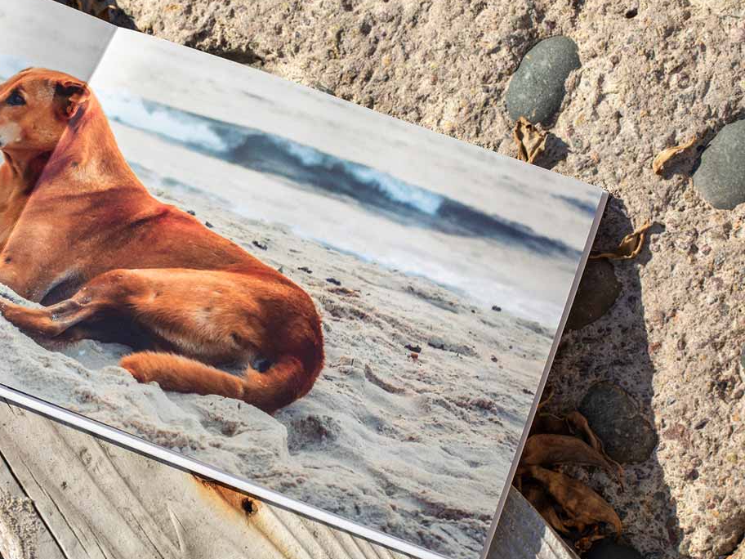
The width across the book page at [287, 291] works out to 27.3 cm.
The distance between the camera and the book page at [287, 291] comes out to 59.2 cm.
